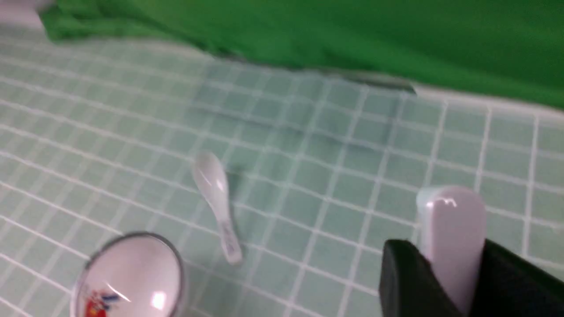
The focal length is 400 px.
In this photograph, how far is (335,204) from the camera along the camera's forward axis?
0.421m

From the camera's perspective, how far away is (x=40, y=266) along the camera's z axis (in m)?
0.450

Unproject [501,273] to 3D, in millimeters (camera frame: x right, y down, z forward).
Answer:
(52, 26, 99)

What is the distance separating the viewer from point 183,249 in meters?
0.426

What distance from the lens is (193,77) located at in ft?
1.829

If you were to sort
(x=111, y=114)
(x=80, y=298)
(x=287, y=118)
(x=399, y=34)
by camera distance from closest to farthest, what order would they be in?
1. (x=80, y=298)
2. (x=399, y=34)
3. (x=287, y=118)
4. (x=111, y=114)

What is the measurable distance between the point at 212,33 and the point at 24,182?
0.318 m

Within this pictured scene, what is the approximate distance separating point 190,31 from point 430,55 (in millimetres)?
343

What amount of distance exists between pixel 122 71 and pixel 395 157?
0.415m

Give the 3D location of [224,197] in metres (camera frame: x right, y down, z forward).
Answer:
(-0.073, 0.036, 0.447)

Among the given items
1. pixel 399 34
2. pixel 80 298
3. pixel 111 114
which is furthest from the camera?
pixel 111 114

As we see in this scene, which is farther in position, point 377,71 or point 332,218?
point 377,71

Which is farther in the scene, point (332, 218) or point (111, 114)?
point (111, 114)

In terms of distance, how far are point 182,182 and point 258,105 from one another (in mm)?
135

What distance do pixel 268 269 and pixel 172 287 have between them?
0.303ft

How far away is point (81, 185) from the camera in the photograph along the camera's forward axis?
1.640ft

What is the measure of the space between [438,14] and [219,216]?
305 millimetres

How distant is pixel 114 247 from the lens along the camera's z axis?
402 millimetres

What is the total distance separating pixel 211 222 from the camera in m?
0.438

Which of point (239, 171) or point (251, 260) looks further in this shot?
point (239, 171)

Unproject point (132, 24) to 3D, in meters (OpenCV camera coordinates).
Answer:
(-0.243, -0.219, 0.623)

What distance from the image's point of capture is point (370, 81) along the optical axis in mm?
493

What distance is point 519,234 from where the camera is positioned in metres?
0.373
